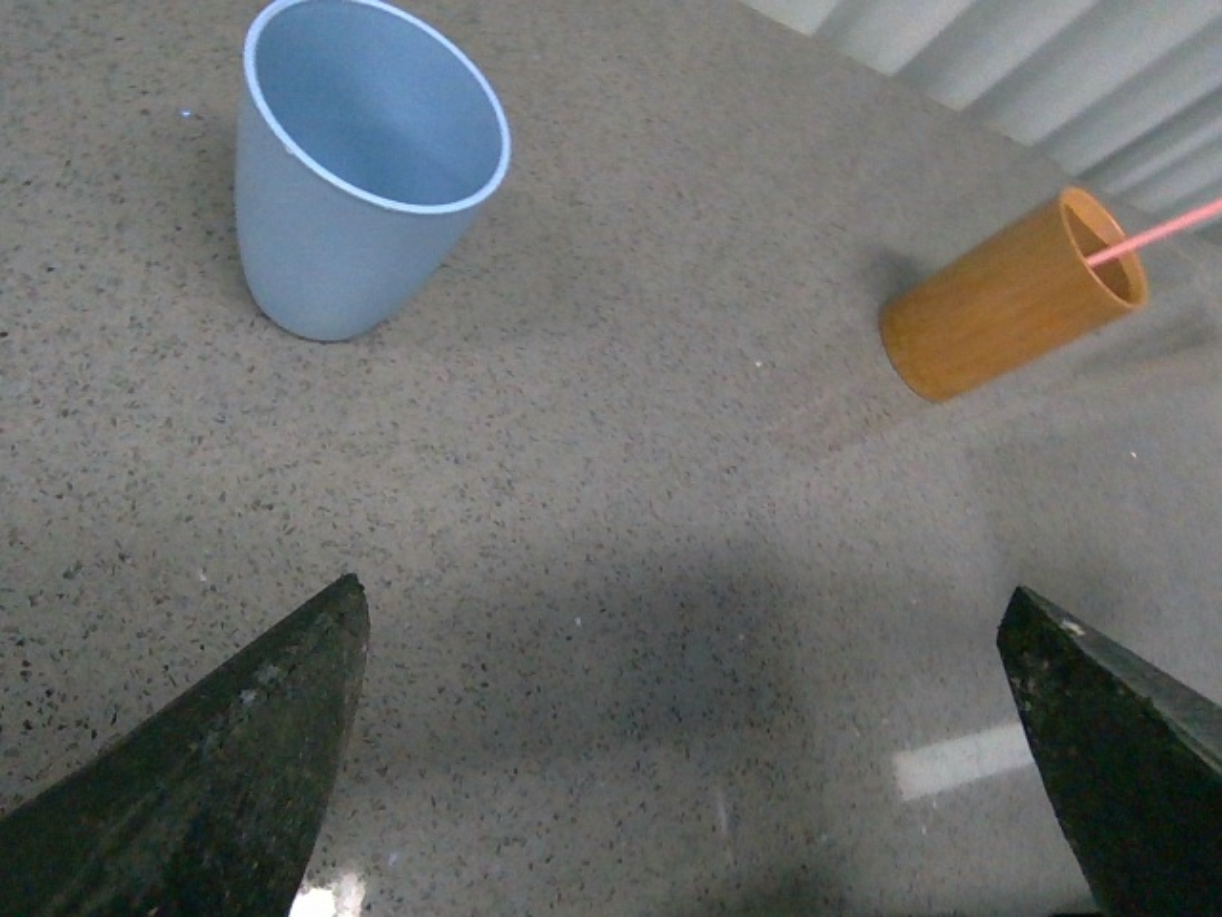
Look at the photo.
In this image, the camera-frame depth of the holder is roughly 43 centimetres.
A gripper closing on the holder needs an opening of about 7 centimetres.
